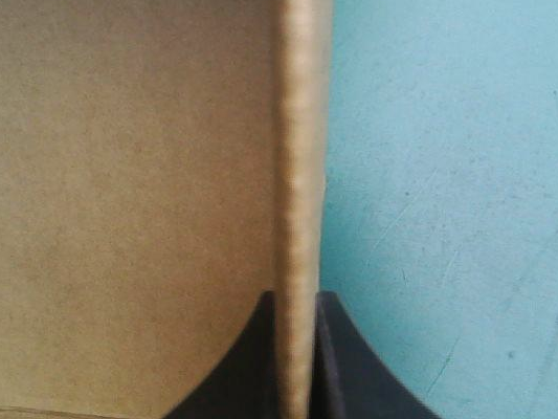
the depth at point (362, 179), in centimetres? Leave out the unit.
35.0

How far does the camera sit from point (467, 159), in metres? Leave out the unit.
0.341

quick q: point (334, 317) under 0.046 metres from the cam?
no

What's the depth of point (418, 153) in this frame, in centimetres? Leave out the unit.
34.7

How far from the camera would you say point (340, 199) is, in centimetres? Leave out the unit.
35.0

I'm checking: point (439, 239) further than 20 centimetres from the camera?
yes

